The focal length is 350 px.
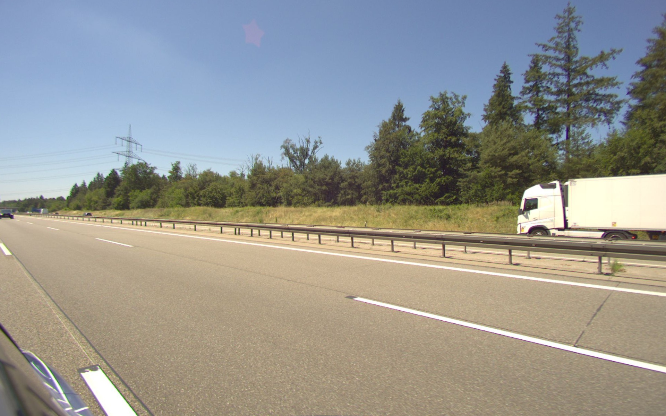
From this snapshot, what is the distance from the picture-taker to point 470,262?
32.8 feet

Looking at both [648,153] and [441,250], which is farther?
[648,153]

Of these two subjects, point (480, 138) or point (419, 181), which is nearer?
point (419, 181)

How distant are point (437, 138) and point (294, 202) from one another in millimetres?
33977

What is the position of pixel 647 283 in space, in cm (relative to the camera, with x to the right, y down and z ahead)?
(646, 150, 700)

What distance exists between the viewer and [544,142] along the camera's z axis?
4873cm

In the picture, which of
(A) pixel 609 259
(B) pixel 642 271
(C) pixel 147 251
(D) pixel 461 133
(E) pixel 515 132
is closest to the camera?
(B) pixel 642 271

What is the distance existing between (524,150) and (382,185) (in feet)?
69.7

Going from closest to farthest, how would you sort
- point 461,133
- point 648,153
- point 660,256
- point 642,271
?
point 660,256 → point 642,271 → point 648,153 → point 461,133

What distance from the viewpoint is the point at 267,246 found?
1471cm

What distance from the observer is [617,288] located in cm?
647

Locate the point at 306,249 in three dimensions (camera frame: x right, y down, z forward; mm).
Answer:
(-817, 1593, 13175)

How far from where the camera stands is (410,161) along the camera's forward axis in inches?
2109

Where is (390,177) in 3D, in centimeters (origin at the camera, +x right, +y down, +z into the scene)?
(1002, -450, 5515)

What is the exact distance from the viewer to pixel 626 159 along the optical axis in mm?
41738

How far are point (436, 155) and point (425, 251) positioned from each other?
137 feet

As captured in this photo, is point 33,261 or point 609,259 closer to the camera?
point 609,259

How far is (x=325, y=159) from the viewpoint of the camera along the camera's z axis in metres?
76.9

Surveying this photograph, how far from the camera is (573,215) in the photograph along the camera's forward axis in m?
20.7

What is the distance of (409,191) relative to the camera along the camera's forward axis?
50.4 m

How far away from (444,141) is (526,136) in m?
11.0

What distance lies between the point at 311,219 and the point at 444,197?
19.0m

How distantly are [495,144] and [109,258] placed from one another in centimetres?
5037
